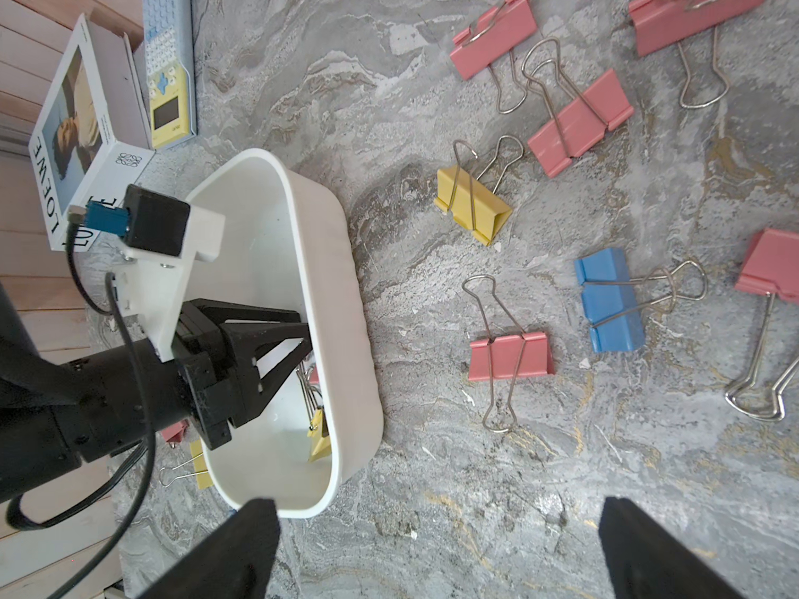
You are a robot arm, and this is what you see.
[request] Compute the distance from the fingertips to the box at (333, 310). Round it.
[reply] approximately 0.18 m
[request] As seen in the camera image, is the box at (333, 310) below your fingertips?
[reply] no
